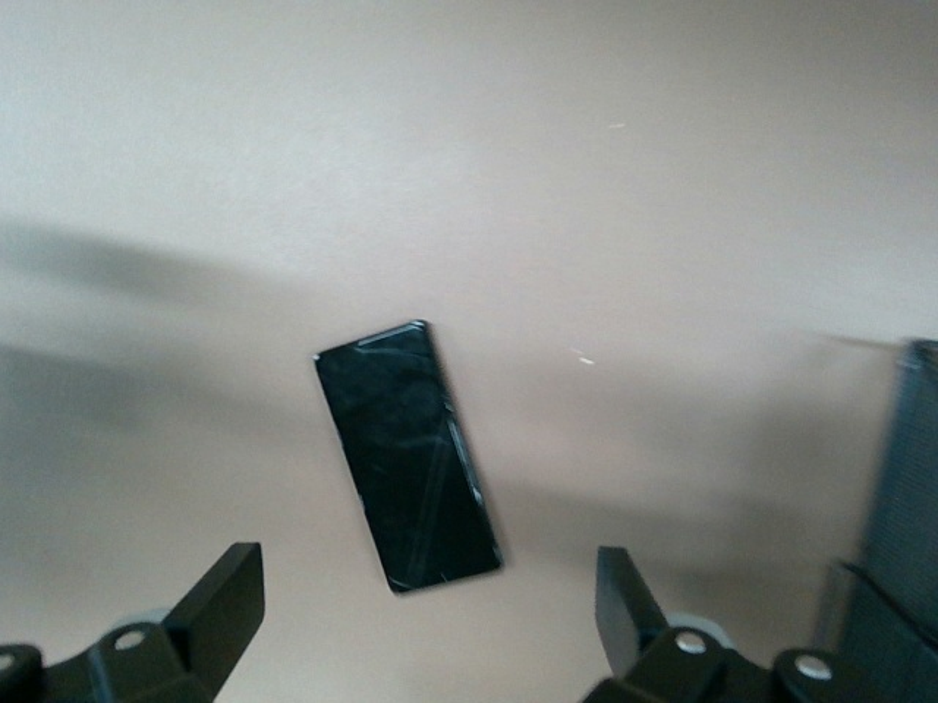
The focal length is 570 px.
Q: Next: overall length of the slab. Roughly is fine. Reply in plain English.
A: Looks like 6 in.
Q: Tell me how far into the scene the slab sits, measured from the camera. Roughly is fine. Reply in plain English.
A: Somewhere near 14 in.
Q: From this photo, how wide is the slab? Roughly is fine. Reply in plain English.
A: I'd say 3 in.
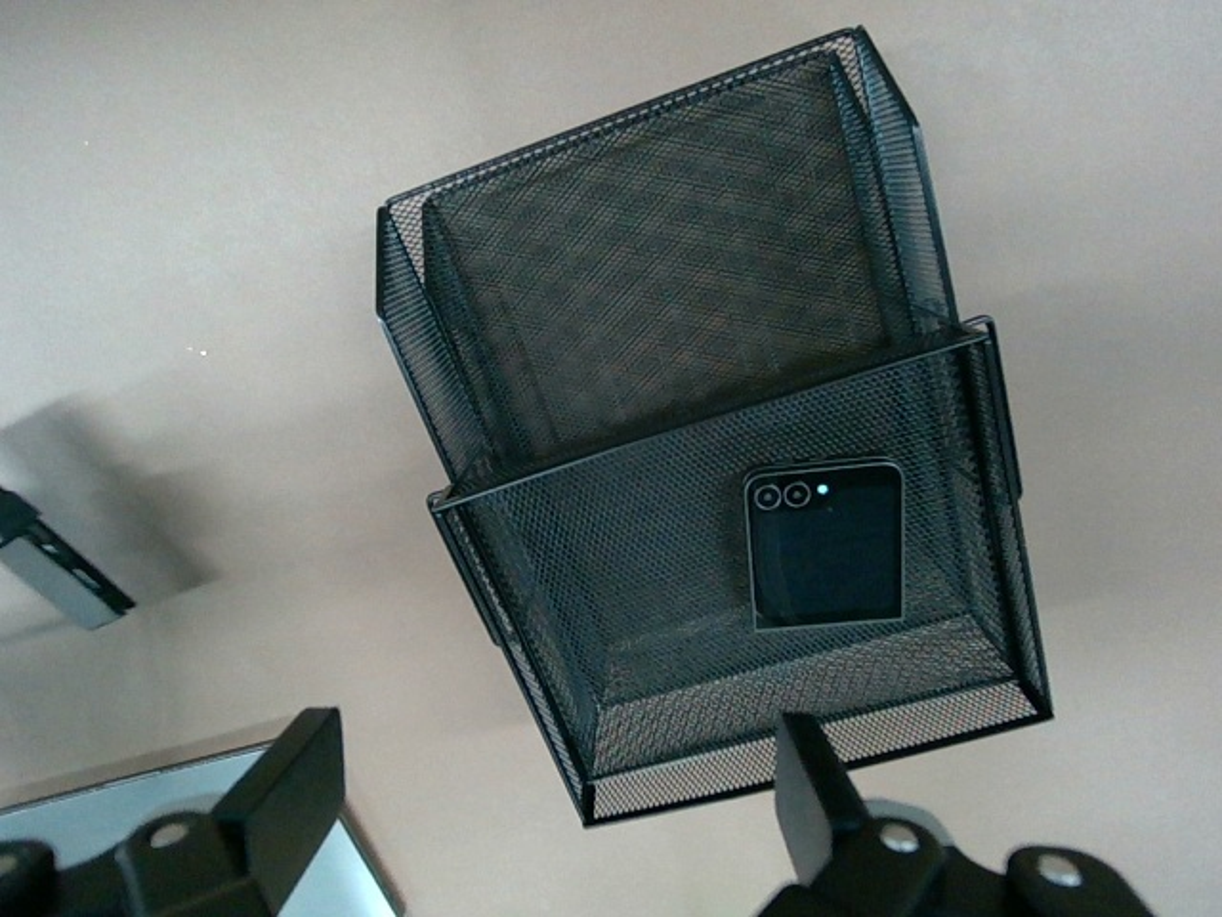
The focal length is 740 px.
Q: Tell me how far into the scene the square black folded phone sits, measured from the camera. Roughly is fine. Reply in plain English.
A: Somewhere near 13 in.
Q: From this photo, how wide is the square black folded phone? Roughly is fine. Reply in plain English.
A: I'd say 3 in.
